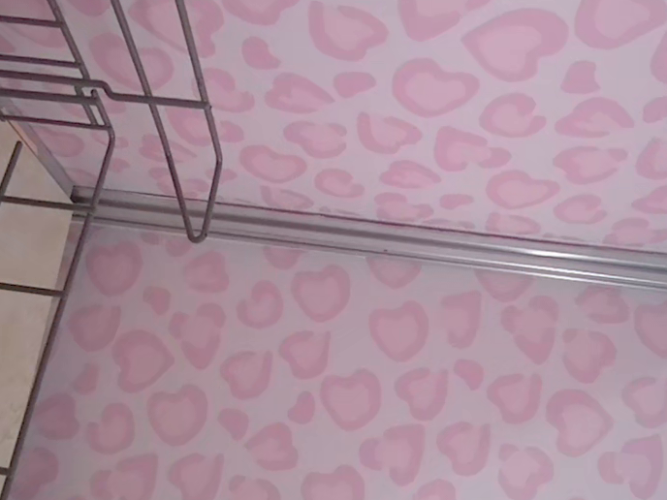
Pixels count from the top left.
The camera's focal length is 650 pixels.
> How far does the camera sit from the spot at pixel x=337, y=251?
Roughly 82.1 centimeters.
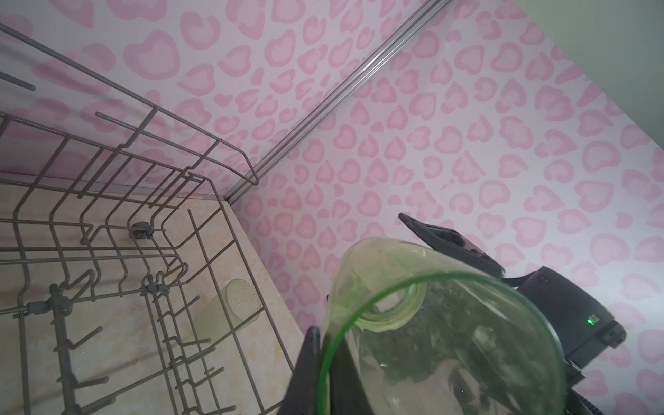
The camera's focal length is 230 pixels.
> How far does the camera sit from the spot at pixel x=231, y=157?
Roughly 63.5 centimeters.
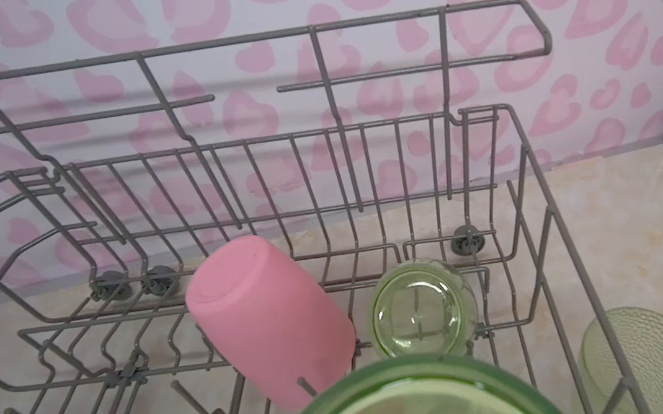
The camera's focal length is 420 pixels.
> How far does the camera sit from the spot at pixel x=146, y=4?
Roughly 41.6 centimeters.
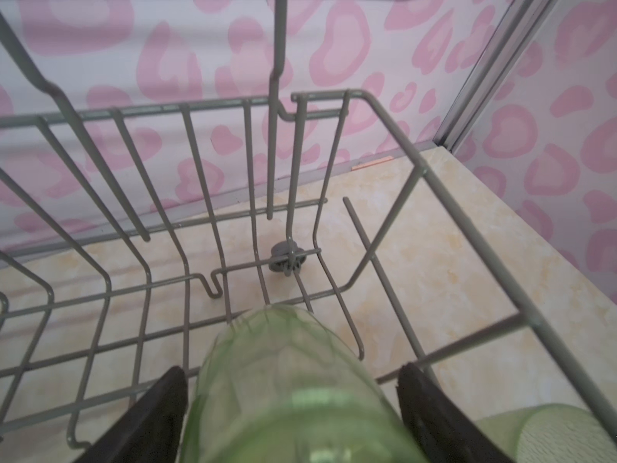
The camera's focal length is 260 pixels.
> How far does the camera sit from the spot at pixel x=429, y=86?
Roughly 37.2 centimeters.
